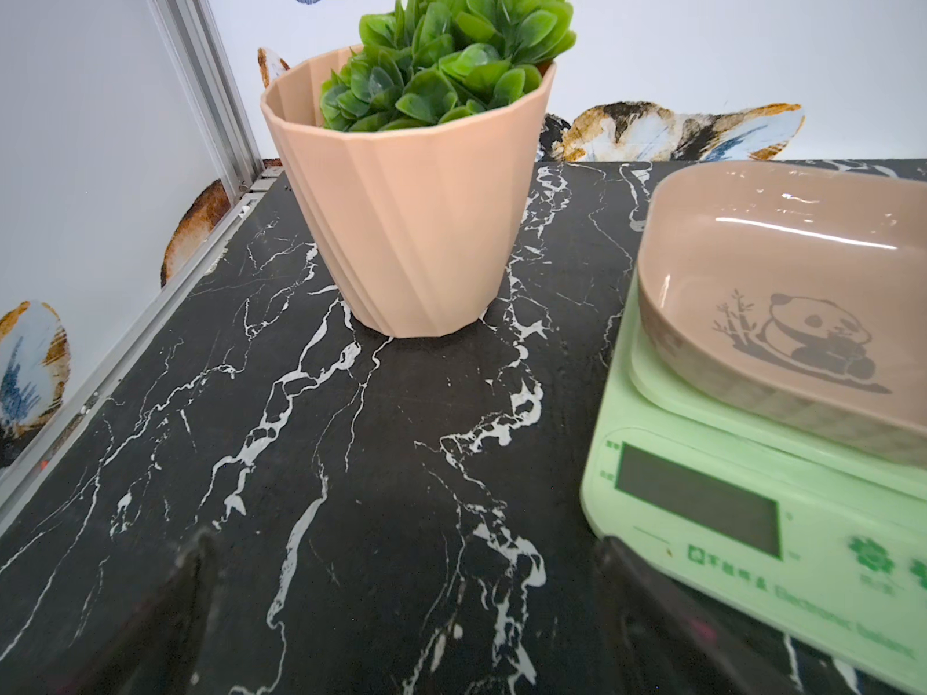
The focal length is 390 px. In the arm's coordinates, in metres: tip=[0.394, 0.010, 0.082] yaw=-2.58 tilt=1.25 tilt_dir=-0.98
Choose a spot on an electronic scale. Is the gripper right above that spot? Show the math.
Electronic scale: at (822, 537)
Going straight down, the gripper lands at: (421, 627)
Gap right in the image ≈ 0.140 m
Gap up in the image ≈ 0.018 m
Image right, in the arm's axes = (cos(yaw), sin(yaw)) = (cos(-2.58), sin(-2.58)) = (-0.846, -0.533)
Image up, in the arm's axes = (-sin(yaw), cos(yaw)) = (0.533, -0.846)
Move = gap right * image right + gap up * image up = 0.140 * (-0.846, -0.533) + 0.018 * (0.533, -0.846) = (-0.109, -0.090) m
Goal = tip + move = (0.394, 0.010) + (-0.109, -0.090) = (0.285, -0.080) m
Length of the move = sqrt((-0.109)^2 + (-0.090)^2) = 0.141 m
Lined up (within 0.02 m)? 0.141 >= 0.02, so no
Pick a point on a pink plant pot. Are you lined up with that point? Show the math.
Pink plant pot: at (413, 201)
Going straight down, the gripper lands at: (421, 627)
Gap right in the image ≈ 0.005 m, ignoring height (the point only appears left of the landing spot because of the viewpoint)
Gap up in the image ≈ 0.115 m
Image right, in the arm's axes = (cos(yaw), sin(yaw)) = (cos(-2.58), sin(-2.58)) = (-0.846, -0.533)
Image up, in the arm's axes = (-sin(yaw), cos(yaw)) = (0.533, -0.846)
Move = gap right * image right + gap up * image up = 0.005 * (-0.846, -0.533) + 0.115 * (0.533, -0.846) = (0.057, -0.100) m
Goal = tip + move = (0.394, 0.010) + (0.057, -0.100) = (0.451, -0.090) m
Length of the move = sqrt(0.057^2 + (-0.100)^2) = 0.115 m
Lined up (within 0.02 m)? 0.115 >= 0.02, so no
